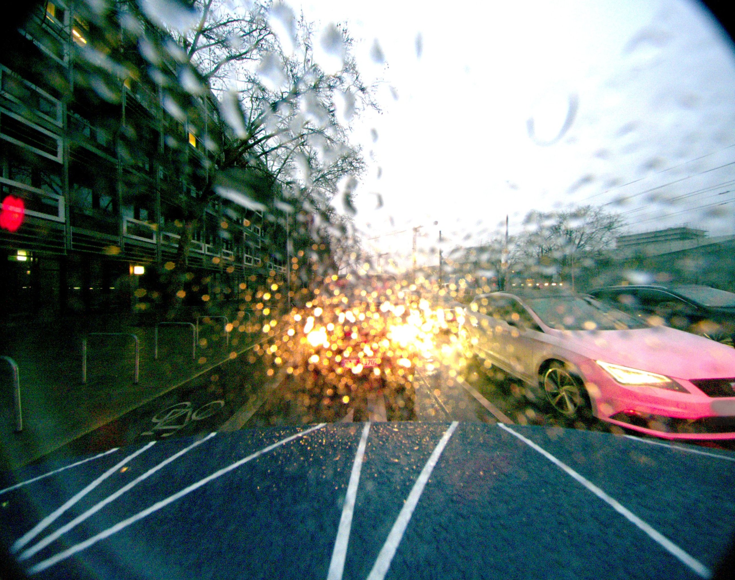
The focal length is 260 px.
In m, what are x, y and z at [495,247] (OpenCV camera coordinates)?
(34.66, -12.50, 70.53)

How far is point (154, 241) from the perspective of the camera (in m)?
15.9

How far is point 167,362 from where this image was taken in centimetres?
610

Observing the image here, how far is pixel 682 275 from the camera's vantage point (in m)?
33.7

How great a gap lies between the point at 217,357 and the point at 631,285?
56.3 meters

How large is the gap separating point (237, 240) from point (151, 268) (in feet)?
35.5

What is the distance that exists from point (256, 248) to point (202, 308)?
15664 mm

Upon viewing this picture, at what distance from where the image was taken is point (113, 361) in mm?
6215

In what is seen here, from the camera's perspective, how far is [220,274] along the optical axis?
926 inches

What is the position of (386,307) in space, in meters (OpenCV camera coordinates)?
(0.34, 0.31, 5.21)

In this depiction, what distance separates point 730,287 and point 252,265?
54.7m

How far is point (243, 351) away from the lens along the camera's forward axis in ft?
24.3

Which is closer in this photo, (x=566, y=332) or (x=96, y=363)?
(x=566, y=332)

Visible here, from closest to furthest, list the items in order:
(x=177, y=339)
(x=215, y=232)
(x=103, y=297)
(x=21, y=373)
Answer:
(x=21, y=373) < (x=177, y=339) < (x=103, y=297) < (x=215, y=232)

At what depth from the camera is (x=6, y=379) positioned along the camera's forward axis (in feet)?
15.9

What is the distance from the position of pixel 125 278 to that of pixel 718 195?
34603 millimetres

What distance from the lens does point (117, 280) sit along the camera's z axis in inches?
769

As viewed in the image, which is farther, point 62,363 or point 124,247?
point 124,247

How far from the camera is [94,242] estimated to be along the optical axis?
12.6 metres

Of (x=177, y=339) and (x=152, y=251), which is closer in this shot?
(x=177, y=339)

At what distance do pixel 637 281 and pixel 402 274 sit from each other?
4126cm

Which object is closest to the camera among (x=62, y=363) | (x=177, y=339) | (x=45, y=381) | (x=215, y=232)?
(x=45, y=381)

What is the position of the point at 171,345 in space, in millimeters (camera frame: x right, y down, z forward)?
(-6091, 1637, 7978)
